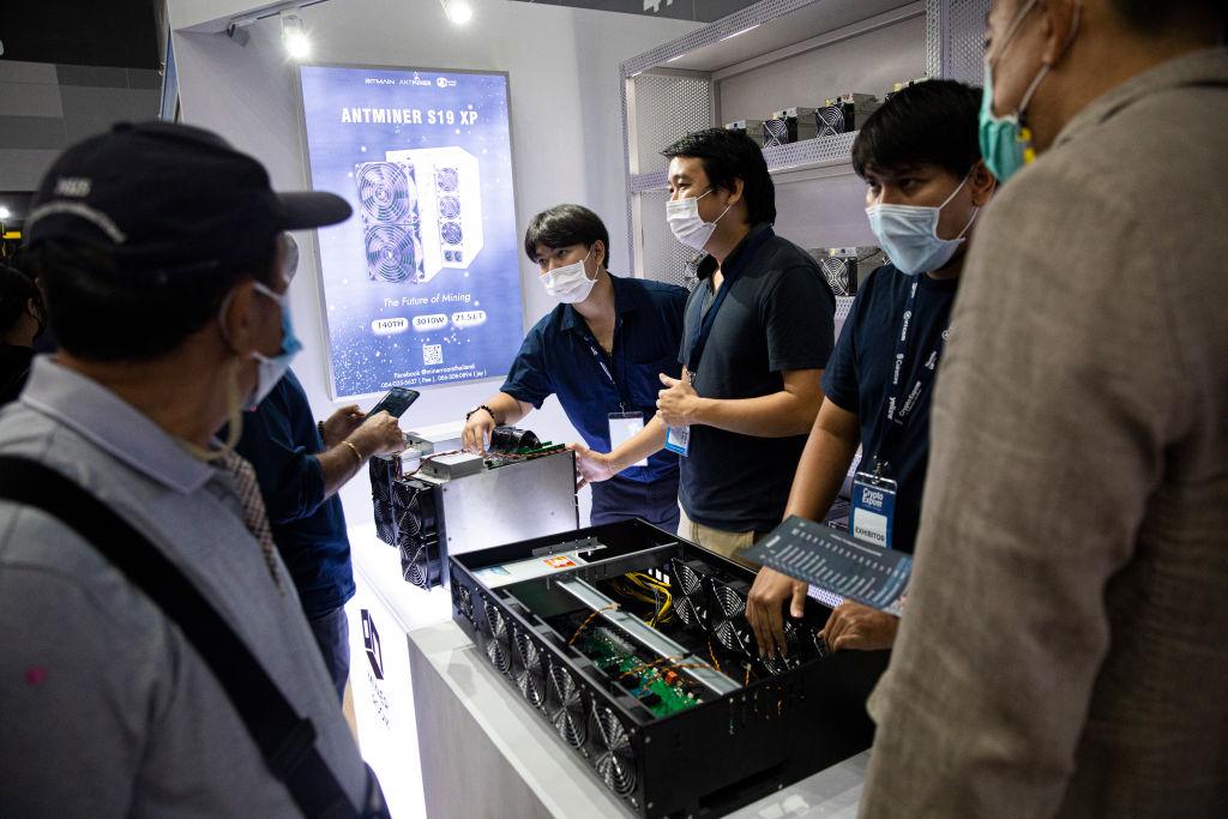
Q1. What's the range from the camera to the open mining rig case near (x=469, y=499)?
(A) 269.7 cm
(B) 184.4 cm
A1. B

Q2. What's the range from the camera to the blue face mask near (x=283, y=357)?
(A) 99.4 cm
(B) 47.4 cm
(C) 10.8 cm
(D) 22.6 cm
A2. A

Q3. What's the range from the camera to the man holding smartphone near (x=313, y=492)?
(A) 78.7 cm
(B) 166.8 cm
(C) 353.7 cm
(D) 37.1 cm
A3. B

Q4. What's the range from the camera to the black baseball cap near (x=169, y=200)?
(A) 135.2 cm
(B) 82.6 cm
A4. B

